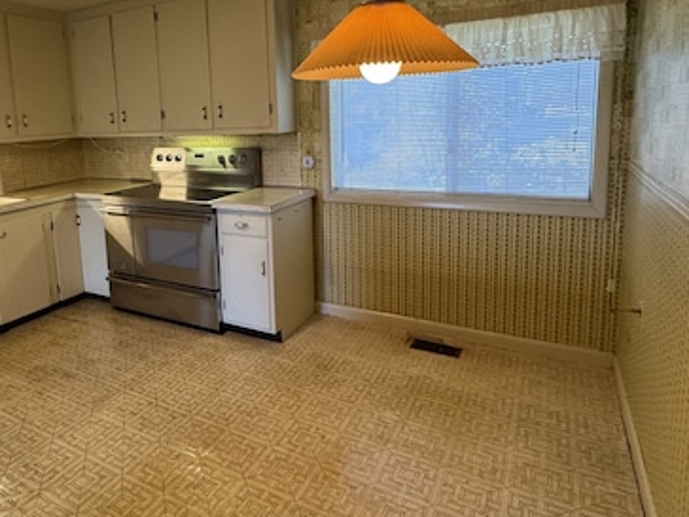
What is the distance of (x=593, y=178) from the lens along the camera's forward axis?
9.28ft

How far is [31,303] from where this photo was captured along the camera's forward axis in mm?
3233

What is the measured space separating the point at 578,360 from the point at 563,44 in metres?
1.74

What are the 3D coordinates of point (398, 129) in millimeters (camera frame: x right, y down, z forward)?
(317, -847, 3116)

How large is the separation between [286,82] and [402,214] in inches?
45.9

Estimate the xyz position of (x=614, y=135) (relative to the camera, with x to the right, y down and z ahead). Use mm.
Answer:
(1349, -670, 2727)

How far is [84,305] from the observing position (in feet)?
11.8

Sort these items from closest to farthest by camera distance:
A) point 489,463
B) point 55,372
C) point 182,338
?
point 489,463 → point 55,372 → point 182,338

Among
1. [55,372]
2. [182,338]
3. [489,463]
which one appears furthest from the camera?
[182,338]

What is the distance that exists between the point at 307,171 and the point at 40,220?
79.5 inches

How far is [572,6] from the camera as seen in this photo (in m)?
2.54

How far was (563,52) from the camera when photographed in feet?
8.61

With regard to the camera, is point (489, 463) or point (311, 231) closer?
point (489, 463)

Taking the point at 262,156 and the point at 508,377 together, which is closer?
the point at 508,377

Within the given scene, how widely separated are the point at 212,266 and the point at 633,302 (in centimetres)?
223

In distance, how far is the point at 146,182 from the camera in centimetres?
389

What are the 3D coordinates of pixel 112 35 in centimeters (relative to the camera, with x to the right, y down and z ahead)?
(-181, -174, 326)

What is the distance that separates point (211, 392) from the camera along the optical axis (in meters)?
2.60

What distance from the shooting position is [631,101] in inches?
104

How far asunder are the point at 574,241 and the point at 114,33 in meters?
3.42

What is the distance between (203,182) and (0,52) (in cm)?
179

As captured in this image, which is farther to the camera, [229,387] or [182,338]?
[182,338]

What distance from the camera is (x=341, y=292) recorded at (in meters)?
3.56
